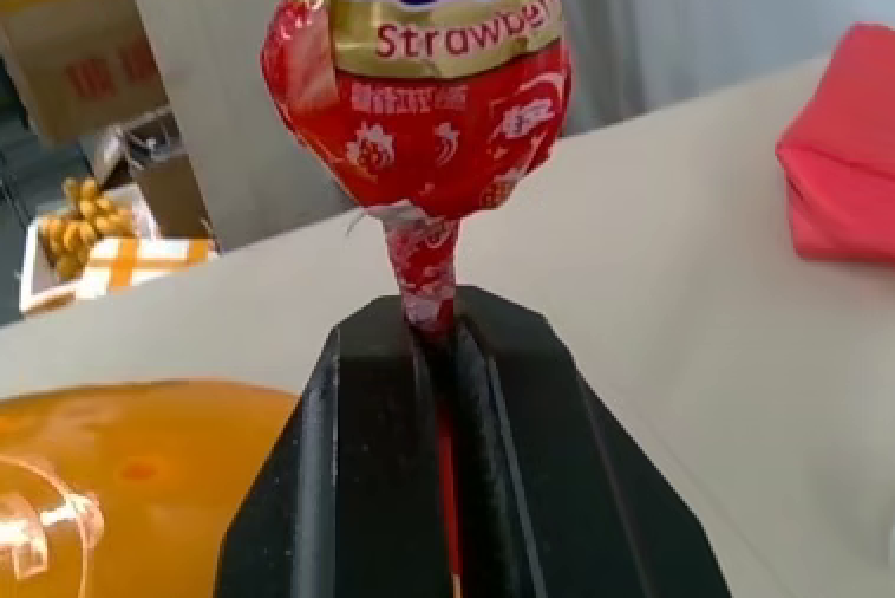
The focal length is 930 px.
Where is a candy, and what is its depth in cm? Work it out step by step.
Location: (416, 48)
Endpoints: (320, 158), (560, 4)
Size in pixels = sqrt((560 - 320)^2 + (158 - 4)^2) = 285 px
Physical size ≈ 2.5 cm
Distance = focal length * physical size / size in pixels = 930 * 2.5 / 285 = 8.2 cm
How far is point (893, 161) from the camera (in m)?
0.47
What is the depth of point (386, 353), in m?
0.08
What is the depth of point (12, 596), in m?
0.10
